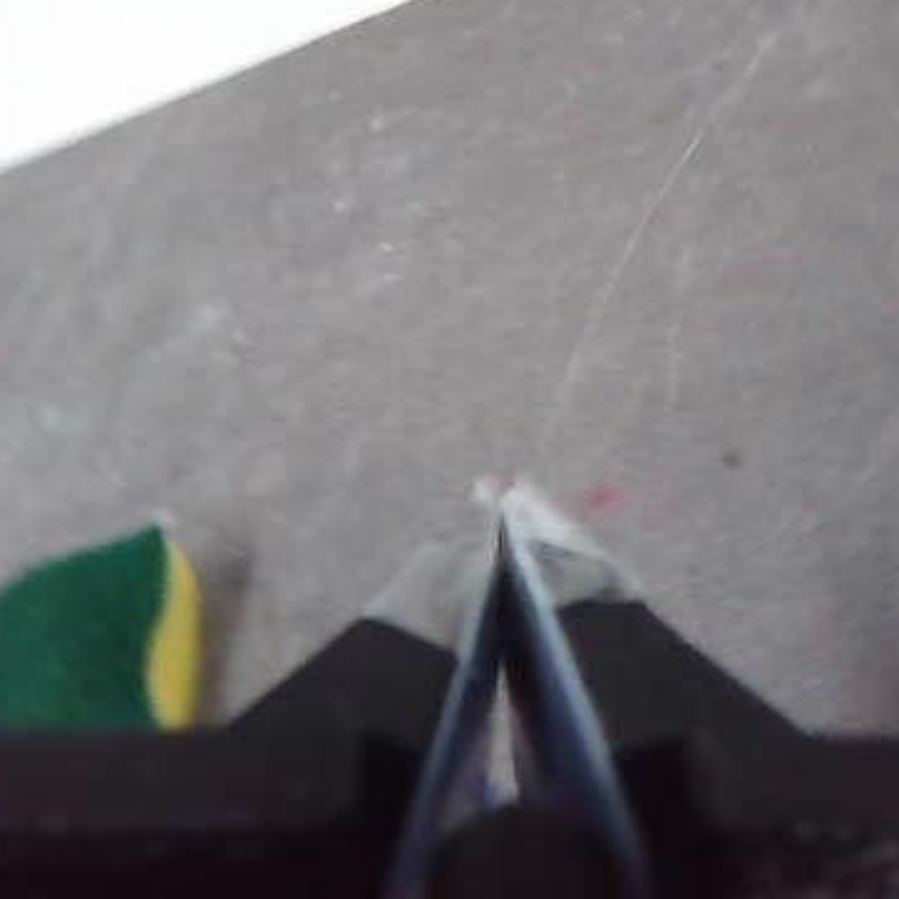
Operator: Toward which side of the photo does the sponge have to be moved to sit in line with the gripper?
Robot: right
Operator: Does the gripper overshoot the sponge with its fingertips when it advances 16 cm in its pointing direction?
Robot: yes
